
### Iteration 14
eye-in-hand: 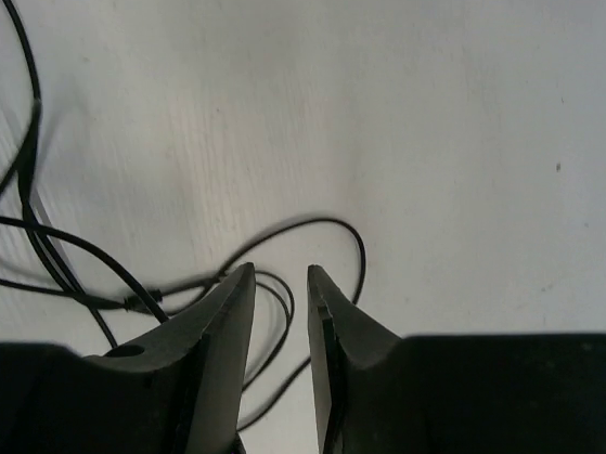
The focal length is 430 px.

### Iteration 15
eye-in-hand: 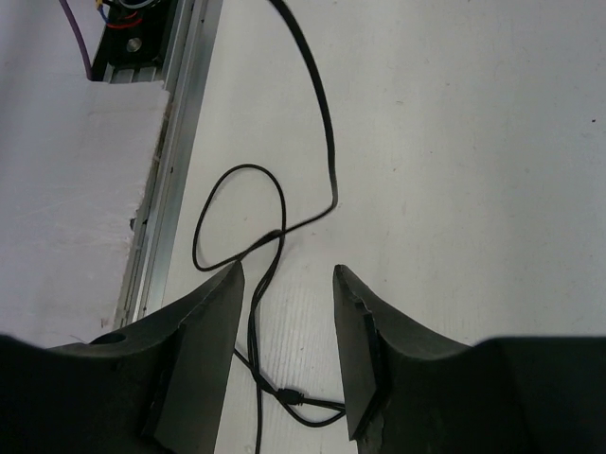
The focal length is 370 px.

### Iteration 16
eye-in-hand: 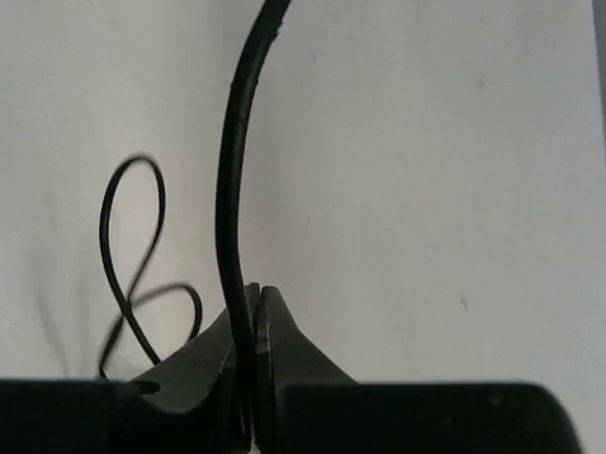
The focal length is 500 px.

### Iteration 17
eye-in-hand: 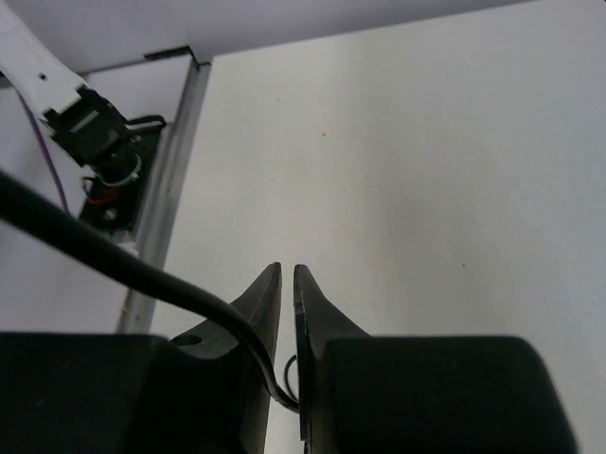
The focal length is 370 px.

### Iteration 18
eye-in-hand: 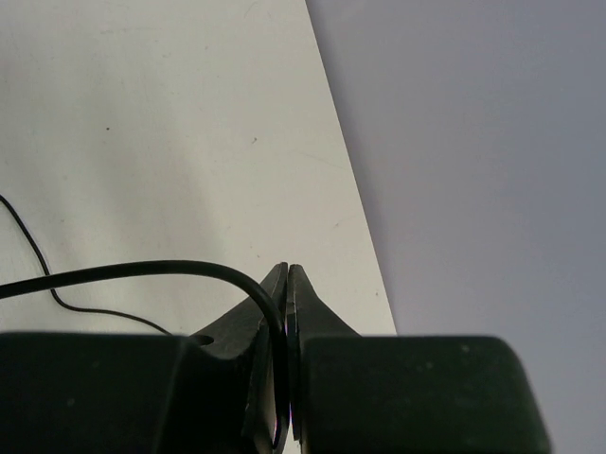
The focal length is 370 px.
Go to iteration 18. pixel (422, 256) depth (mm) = 546
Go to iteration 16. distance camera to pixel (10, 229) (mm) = 313
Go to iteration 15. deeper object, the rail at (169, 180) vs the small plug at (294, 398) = rail
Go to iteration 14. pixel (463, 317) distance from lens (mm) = 366
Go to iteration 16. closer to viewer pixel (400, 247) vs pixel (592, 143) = pixel (400, 247)
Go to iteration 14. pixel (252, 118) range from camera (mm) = 253
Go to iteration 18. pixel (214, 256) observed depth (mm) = 425
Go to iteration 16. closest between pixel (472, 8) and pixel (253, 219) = pixel (253, 219)
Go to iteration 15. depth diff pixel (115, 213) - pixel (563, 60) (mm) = 62
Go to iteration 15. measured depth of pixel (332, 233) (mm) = 317
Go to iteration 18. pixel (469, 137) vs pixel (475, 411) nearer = pixel (475, 411)
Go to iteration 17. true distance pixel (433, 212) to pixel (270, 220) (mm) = 200
